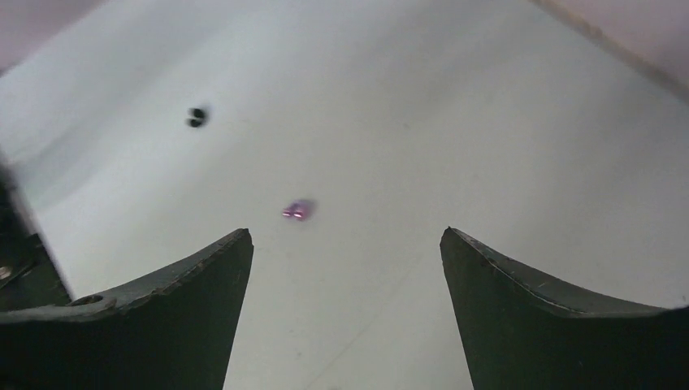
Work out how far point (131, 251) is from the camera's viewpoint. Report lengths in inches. 17 in
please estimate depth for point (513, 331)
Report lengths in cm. 9 cm
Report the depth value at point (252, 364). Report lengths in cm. 38 cm
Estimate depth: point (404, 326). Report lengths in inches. 15 in
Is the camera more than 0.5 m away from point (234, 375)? no
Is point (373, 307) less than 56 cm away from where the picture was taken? yes
